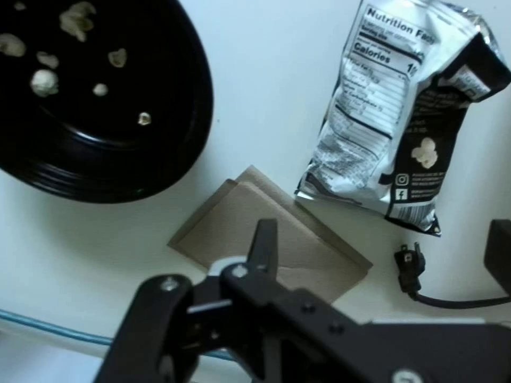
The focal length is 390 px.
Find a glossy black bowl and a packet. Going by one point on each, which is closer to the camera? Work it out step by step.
Glossy black bowl: at (65, 140), depth ≈ 30.5 cm
Packet: at (425, 67), depth ≈ 23.1 cm
Depths: 23.1 < 30.5
Answer: packet
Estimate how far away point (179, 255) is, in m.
0.383
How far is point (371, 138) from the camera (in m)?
0.259
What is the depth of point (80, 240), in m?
0.375
